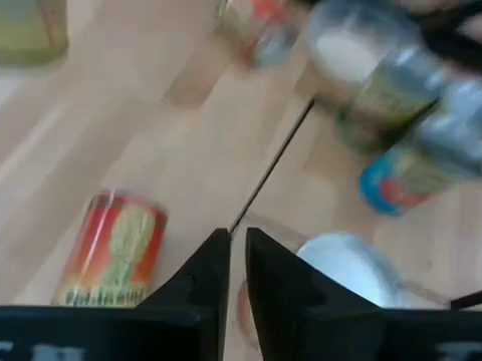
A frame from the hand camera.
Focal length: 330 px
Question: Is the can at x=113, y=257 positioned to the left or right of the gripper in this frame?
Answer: I'd say left.

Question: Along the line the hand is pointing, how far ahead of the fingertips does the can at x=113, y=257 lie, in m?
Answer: About 0.106 meters along the axis.

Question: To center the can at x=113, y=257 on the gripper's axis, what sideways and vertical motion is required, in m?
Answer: Move 0.076 meters left and 0.075 meters down.

